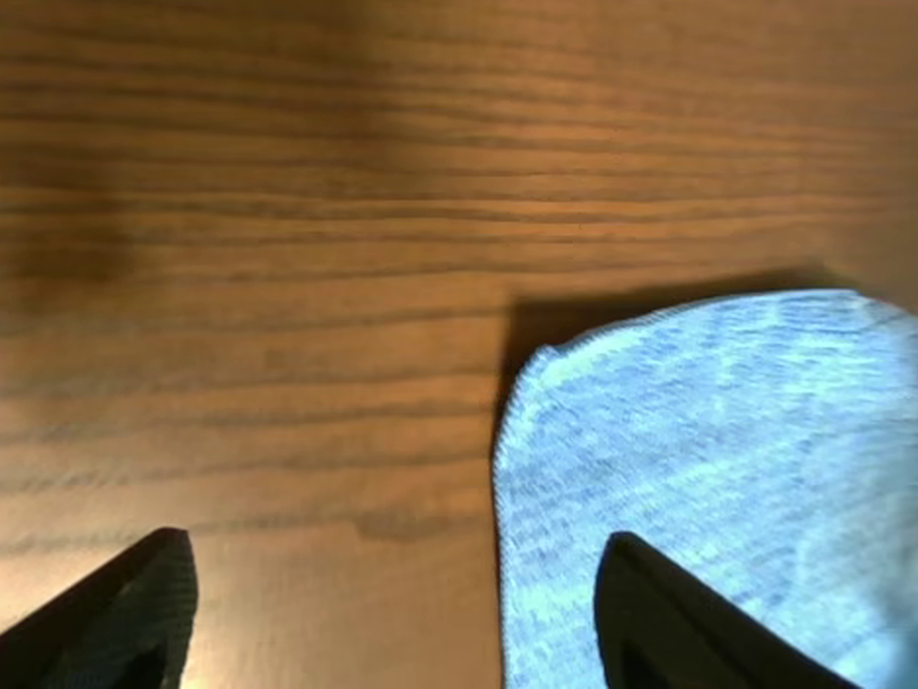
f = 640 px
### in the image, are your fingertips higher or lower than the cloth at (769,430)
lower

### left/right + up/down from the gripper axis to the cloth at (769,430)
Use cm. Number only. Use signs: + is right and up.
(14.9, -6.9)

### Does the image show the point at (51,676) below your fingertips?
yes

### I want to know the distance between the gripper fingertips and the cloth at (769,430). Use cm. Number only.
21.3

